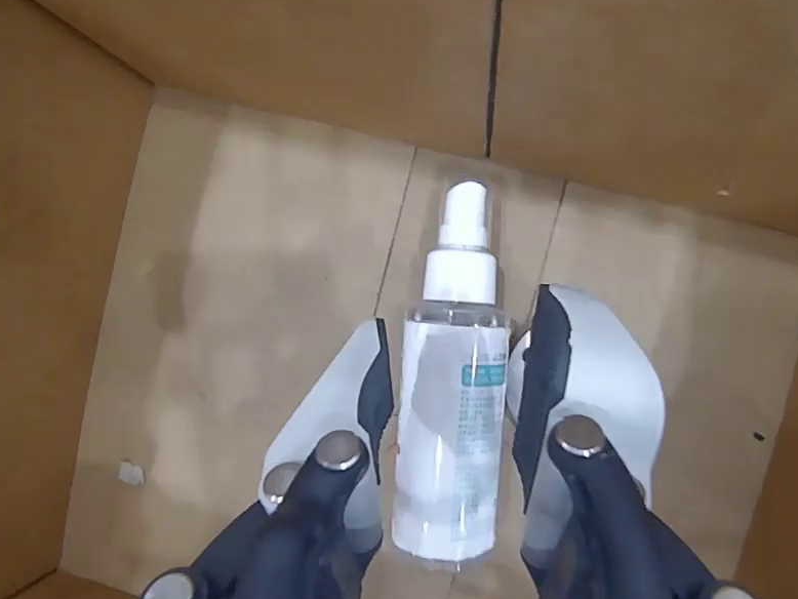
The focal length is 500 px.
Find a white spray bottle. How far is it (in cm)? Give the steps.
Location: (457, 335)
Endpoints: (441, 561), (467, 181)
Apparent size = √((467 − 441)² + (561 − 181)²) = 381 px
Real size ≈ 12.6 cm
Depth = focal length × real size ÷ apparent size = 500 × 12.6 ÷ 381 = 16.5 cm
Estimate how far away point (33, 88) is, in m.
0.15
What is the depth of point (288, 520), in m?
0.08
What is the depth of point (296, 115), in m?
0.20
